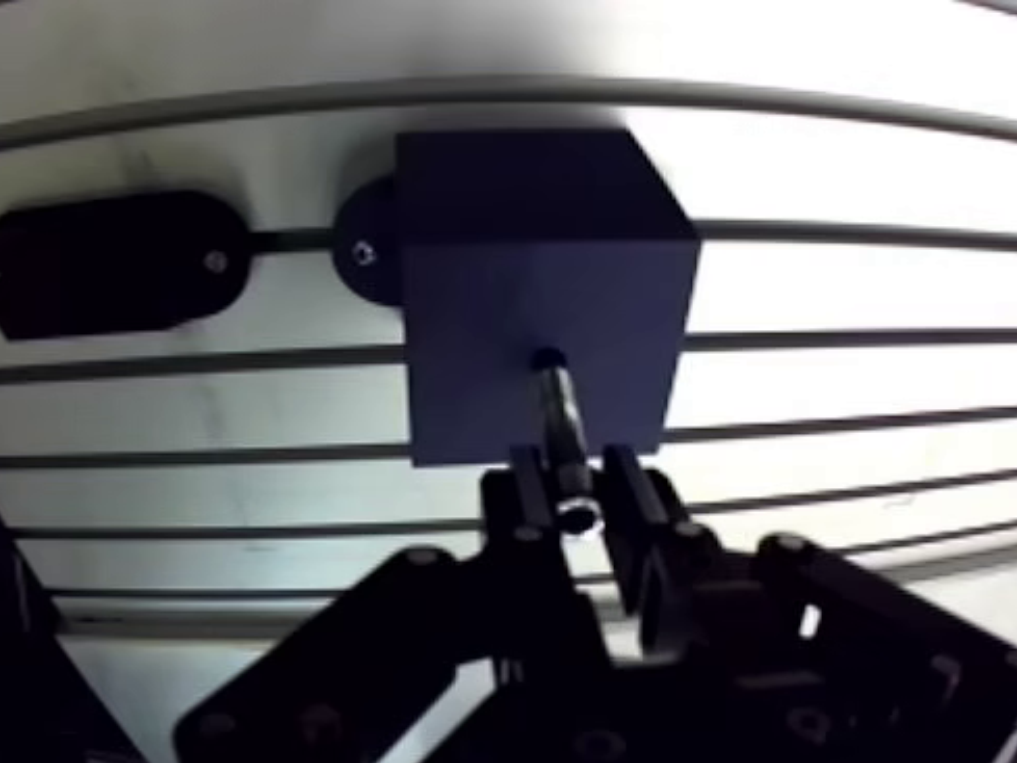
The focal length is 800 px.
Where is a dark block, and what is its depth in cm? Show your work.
Position in the image: (550, 233)
Endpoints: (403, 300), (692, 285)
Span in the image = sqrt((692 - 403)**2 + (300 - 285)**2) = 289 px
Physical span ~ 7.3 cm
Distance = focal length * physical span / span in the image = 800 * 7.3 / 289 = 20.2 cm
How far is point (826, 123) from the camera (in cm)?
23.4
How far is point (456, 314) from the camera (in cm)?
19.8
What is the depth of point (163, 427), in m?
0.314
